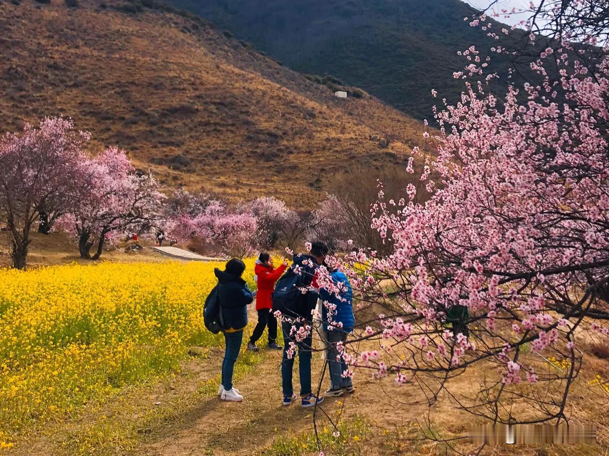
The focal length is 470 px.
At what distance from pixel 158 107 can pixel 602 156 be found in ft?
188

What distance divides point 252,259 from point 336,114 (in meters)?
45.6

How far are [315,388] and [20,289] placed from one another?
27.2ft

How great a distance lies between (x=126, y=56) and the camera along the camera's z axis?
63.4 meters

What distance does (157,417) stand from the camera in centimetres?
571

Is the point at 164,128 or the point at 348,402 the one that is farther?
the point at 164,128

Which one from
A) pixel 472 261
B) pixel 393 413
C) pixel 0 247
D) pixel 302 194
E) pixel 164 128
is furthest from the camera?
pixel 164 128

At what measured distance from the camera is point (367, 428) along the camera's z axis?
5.04 meters

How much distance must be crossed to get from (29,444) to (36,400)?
0.86 metres

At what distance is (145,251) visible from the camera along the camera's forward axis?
87.6 ft

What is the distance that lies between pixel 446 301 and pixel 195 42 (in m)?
81.9

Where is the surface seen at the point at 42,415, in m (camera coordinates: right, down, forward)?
(-3.16, 2.26, 5.60)

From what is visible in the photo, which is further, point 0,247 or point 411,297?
point 0,247

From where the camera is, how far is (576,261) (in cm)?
365

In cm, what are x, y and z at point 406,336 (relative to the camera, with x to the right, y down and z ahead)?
(59, 63, 271)

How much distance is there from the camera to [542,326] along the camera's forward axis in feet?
8.50

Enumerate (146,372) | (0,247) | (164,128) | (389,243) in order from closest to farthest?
(146,372)
(389,243)
(0,247)
(164,128)

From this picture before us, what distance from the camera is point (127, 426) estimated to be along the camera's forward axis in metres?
5.44

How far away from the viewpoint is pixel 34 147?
69.1ft

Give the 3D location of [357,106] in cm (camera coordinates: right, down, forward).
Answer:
(822, -1901, 7281)

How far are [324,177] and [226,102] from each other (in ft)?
69.5

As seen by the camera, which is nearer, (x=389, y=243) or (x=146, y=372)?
(x=146, y=372)

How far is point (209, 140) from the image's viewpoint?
51812 mm
